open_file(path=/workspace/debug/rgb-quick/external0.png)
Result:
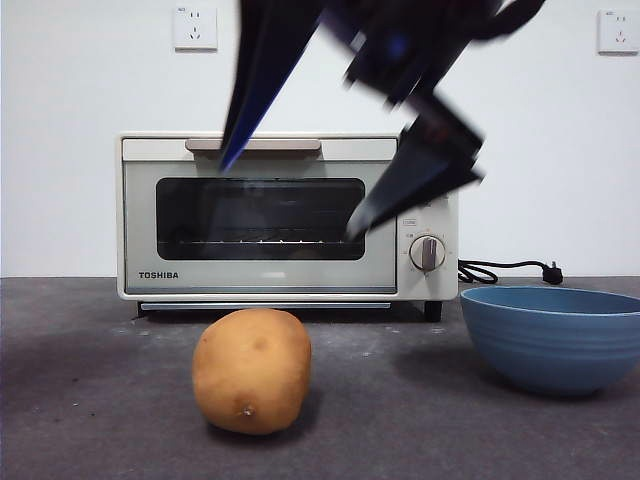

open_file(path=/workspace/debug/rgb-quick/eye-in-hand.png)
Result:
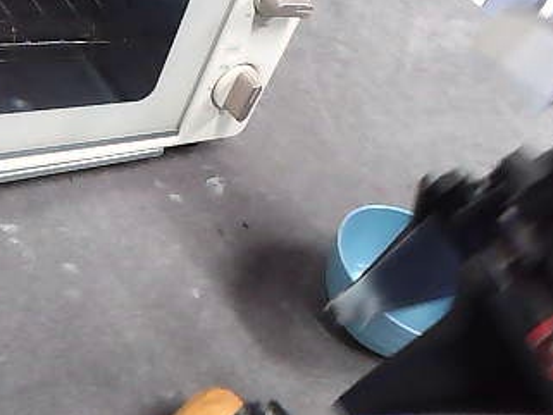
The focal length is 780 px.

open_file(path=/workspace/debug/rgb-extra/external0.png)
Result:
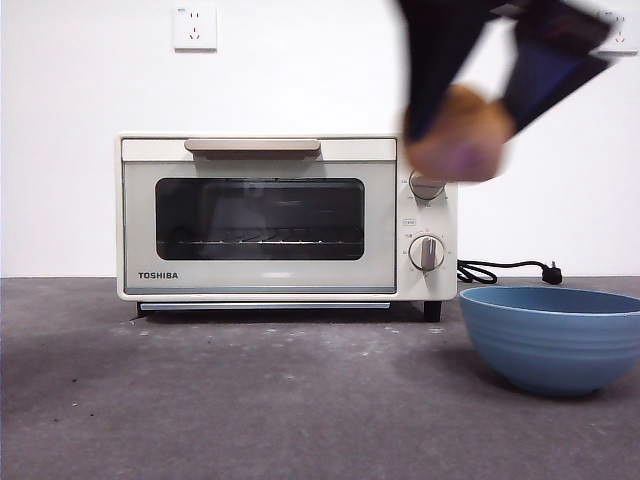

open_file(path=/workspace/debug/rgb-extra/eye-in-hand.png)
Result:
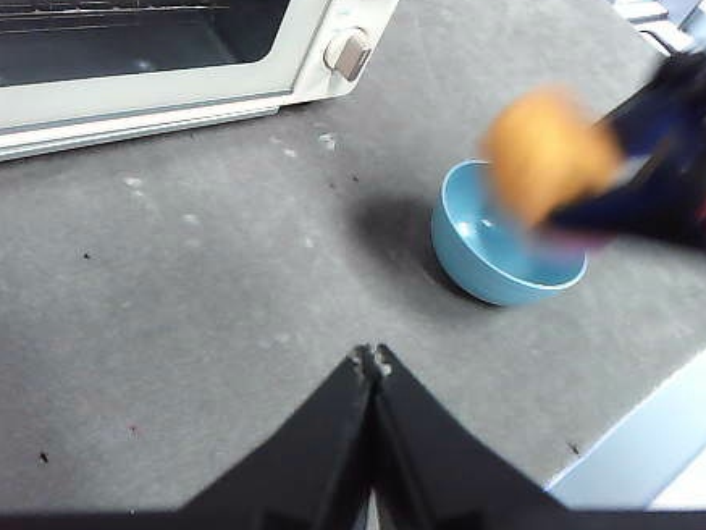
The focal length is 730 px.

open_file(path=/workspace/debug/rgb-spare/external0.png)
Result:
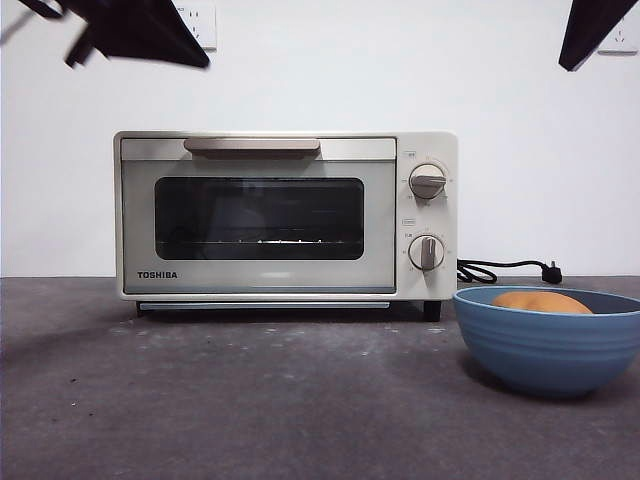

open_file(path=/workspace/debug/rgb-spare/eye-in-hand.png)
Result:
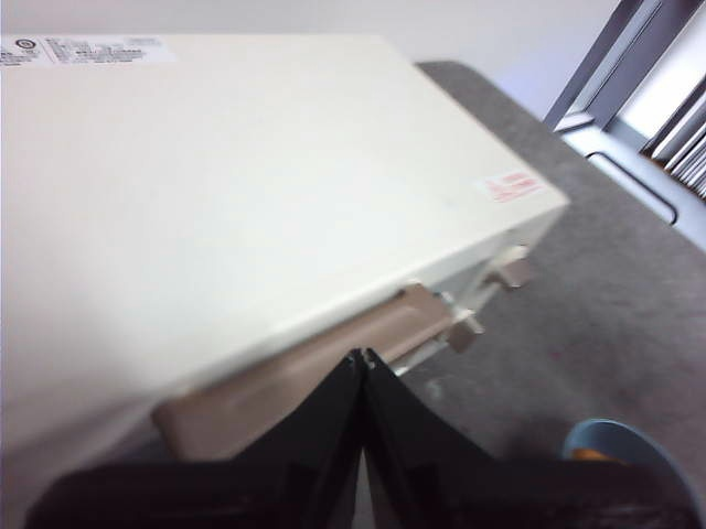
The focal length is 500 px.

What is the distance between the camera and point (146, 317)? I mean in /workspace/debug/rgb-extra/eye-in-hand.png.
42.2cm from the camera.
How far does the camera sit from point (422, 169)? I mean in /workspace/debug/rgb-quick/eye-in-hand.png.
Approximately 73.3cm.
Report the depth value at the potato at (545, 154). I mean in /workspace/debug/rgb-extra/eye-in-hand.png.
The camera is 34.2cm from the potato at (545, 154).
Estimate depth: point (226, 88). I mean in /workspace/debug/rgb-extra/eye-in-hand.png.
The camera is 50.1cm from point (226, 88).
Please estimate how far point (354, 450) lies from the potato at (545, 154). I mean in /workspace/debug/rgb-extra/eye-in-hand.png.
Around 27.0cm.
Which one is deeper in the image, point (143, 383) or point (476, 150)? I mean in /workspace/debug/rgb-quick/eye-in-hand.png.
That's point (476, 150).
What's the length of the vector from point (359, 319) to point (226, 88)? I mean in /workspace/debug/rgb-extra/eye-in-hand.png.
Somewhere around 18.3cm.
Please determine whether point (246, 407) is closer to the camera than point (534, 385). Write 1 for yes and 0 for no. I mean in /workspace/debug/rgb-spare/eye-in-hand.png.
1
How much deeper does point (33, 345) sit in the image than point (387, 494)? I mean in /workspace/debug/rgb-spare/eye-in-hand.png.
Around 6.9cm, I think.
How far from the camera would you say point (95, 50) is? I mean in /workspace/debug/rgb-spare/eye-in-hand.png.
Around 28.8cm.
